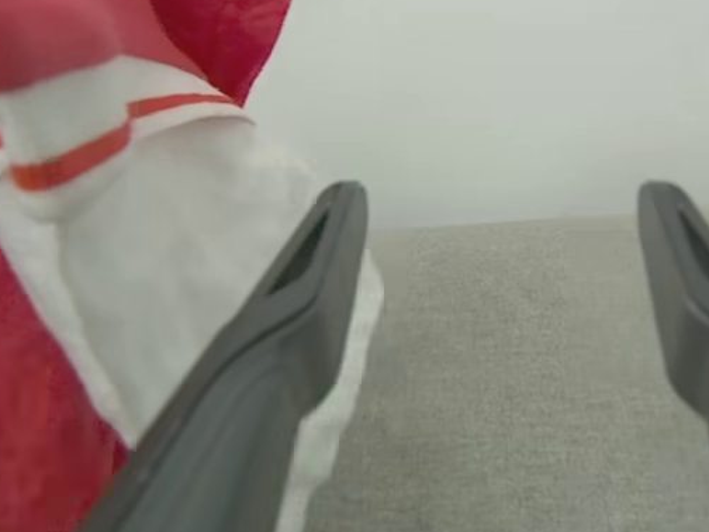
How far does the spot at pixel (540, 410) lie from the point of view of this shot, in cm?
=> 28.6 centimetres
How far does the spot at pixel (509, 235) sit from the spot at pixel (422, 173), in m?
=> 0.197 metres
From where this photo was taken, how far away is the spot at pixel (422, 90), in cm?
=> 57.5 centimetres
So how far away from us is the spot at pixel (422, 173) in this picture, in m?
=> 0.614 metres
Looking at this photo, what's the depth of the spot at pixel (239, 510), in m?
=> 0.072 metres
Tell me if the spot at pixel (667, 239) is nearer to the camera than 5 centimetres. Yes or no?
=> no
